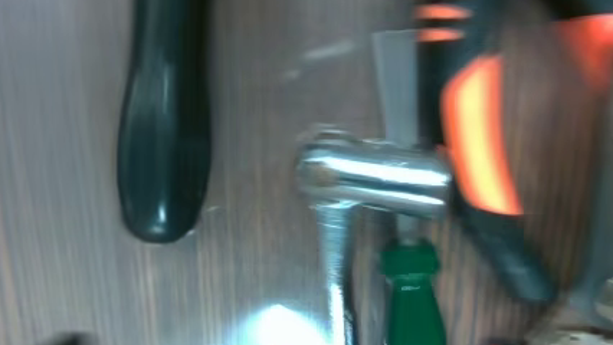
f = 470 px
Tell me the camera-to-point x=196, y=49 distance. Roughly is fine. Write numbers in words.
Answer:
eleven centimetres
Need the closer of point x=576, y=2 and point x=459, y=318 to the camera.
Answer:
point x=576, y=2
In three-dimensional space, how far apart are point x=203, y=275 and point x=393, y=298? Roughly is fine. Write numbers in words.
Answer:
six centimetres
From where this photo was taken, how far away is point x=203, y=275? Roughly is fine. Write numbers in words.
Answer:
fourteen centimetres
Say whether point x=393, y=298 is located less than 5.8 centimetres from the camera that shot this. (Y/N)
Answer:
N
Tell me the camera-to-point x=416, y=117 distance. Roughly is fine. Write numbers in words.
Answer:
twelve centimetres
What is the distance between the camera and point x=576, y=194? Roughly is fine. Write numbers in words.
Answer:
thirteen centimetres
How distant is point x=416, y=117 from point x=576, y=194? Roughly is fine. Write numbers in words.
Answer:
five centimetres
